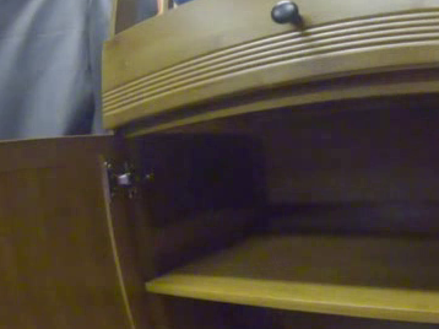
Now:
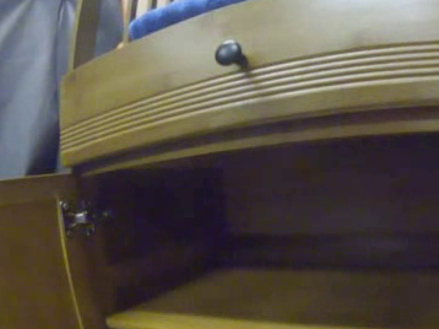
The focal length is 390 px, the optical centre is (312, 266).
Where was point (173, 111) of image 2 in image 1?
[225, 69]
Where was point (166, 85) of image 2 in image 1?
[216, 44]
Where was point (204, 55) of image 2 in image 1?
[256, 16]
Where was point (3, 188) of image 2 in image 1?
[46, 146]
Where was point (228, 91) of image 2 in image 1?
[282, 49]
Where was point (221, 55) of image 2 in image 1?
[276, 15]
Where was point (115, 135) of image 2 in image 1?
[163, 95]
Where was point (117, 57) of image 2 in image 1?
[163, 19]
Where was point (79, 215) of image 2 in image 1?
[122, 176]
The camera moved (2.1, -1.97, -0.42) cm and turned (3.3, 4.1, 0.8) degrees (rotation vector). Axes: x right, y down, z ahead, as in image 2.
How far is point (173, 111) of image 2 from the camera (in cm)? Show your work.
In image 1: (225, 69)
Lens distortion: too large to triangulate
Depth ≈ 27.9 cm
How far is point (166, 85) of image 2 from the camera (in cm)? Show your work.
In image 1: (216, 44)
Lens distortion: too large to triangulate
Depth ≈ 27.7 cm
